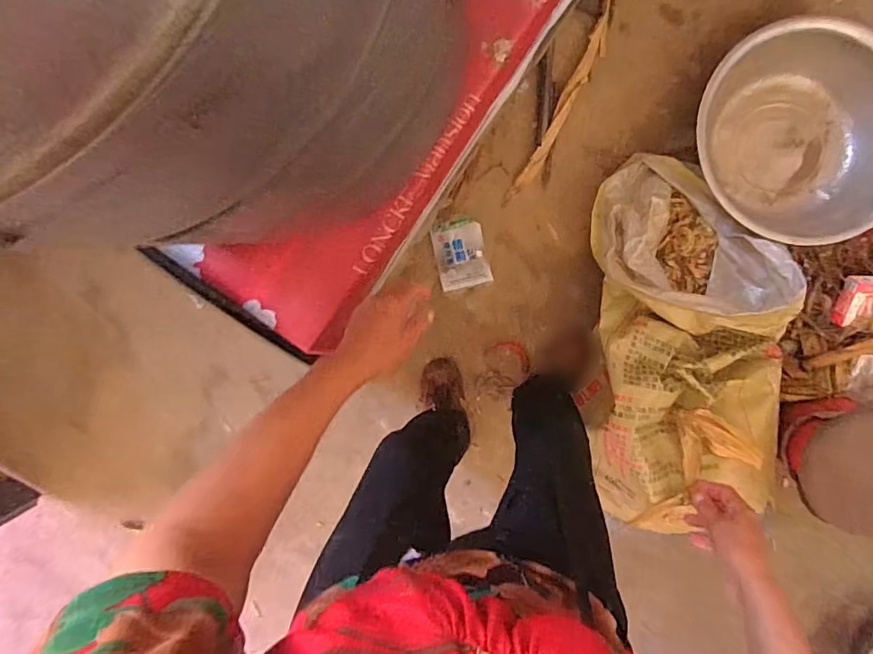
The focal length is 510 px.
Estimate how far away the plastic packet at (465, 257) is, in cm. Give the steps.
Edge pixels: (453, 222), (469, 289)
Physical size: about 14.7 cm
Apparent size = sqrt((469 - 453)^2 + (289 - 222)^2) = 69 px
Depth = focal length * physical size / apparent size = 510 * 14.7 / 69 = 108.7 cm
